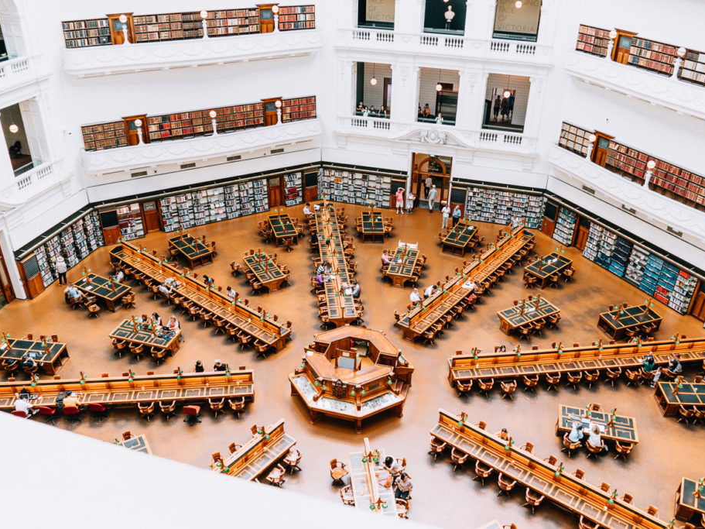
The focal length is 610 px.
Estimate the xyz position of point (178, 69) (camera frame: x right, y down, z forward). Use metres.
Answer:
(-6.90, -7.73, 24.20)

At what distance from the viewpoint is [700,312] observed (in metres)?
21.3

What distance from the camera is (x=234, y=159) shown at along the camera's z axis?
87.9ft

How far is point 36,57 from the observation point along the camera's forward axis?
68.8ft

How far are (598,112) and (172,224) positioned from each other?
59.7ft

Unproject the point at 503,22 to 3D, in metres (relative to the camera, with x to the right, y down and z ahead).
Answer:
(6.80, -10.91, 27.09)

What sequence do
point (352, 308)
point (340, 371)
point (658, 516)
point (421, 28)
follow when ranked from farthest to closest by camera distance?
1. point (421, 28)
2. point (352, 308)
3. point (340, 371)
4. point (658, 516)

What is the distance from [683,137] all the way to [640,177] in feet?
7.25

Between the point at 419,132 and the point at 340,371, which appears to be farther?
the point at 419,132

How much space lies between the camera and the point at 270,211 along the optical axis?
2859 cm

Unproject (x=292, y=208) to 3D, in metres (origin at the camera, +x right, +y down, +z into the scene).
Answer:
(-2.84, -2.66, 28.96)

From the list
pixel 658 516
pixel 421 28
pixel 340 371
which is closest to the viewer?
pixel 658 516

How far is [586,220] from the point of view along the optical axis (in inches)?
989

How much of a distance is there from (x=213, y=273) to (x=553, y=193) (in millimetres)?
14854

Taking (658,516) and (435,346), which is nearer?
(658,516)

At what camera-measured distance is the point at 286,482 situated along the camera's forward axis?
15427mm

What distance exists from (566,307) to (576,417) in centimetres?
653

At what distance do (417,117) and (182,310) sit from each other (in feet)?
45.3

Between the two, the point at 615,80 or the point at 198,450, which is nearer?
the point at 198,450

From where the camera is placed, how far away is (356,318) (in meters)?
20.6

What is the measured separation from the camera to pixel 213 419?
56.5ft

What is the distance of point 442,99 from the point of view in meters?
29.4

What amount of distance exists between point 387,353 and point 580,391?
611cm
